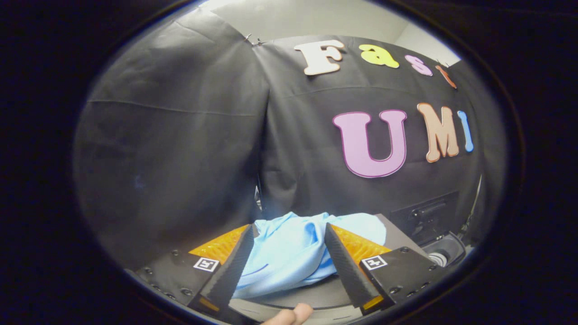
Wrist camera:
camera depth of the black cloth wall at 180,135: 0.25 m
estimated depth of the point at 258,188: 0.52 m
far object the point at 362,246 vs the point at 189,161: the point at 189,161
